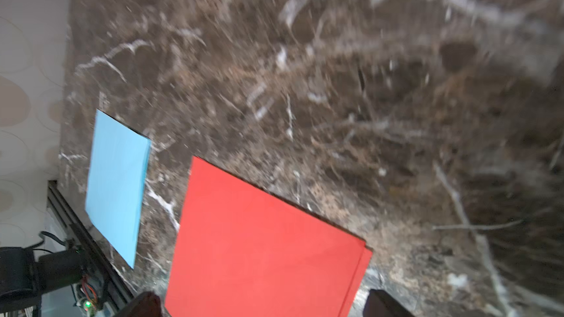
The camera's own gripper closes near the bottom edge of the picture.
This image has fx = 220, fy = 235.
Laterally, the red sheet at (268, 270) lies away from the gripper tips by 0.005 m to the right.
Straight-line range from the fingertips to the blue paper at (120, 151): 0.350 m.
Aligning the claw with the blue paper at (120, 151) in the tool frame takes 0.227 m to the left and 0.034 m down.
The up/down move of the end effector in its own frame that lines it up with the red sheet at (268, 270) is 0.069 m down.
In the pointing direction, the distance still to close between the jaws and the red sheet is 0.079 m.
